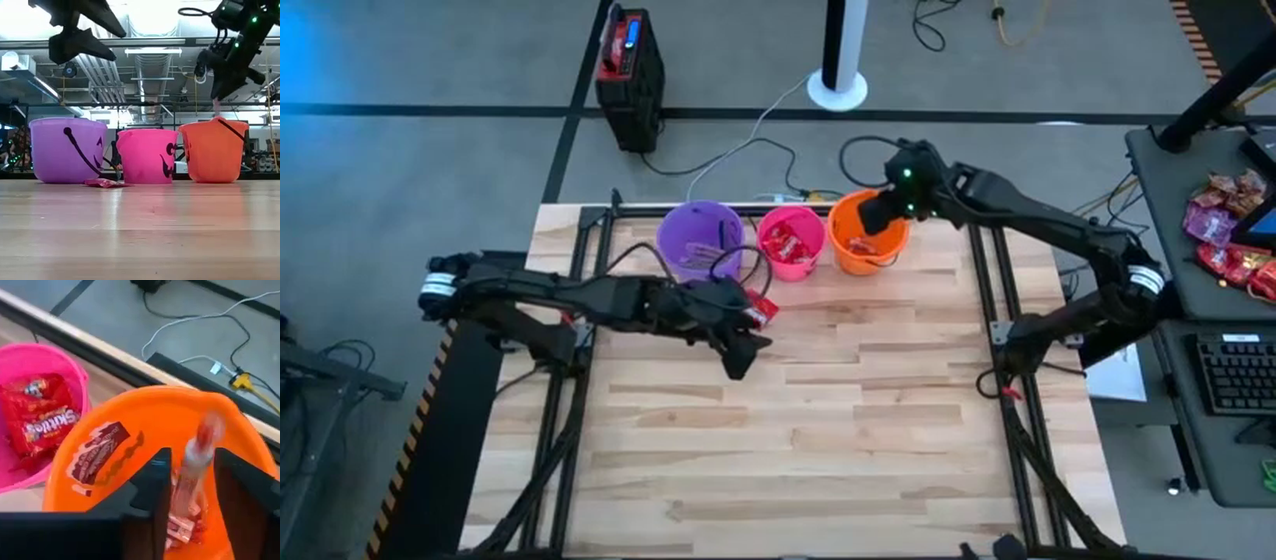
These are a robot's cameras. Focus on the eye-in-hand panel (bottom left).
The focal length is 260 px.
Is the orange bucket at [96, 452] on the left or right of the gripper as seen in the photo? left
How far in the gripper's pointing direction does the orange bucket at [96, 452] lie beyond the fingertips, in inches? 4.0 inches
